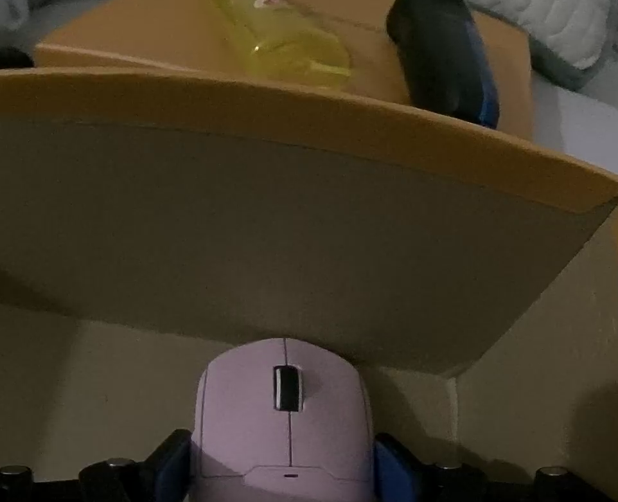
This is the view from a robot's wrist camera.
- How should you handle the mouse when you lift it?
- Grip its sides gently, avoiding the scroll wheel.
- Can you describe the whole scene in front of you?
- A pale pink computer mouse with a dark scroll wheel sits between my gripper's fingers, inside an open cardboard box. Beyond the box's wall, a see-through yellow item and a black object with a blue stripe rest on a flat brown surface. Some pale fabric is visible in the upper right corner.
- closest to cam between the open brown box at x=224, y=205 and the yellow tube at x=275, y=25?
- The open brown box.
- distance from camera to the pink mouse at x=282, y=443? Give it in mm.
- Approx. 110 mm.
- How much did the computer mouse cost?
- I can't tell its price from a photo.
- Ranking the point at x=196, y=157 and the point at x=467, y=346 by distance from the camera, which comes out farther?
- The point at x=467, y=346.
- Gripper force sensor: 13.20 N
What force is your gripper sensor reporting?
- My gripper force sensor is reporting 13.20 N.
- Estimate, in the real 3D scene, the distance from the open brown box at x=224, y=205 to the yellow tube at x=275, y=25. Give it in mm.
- Approx. 116 mm.
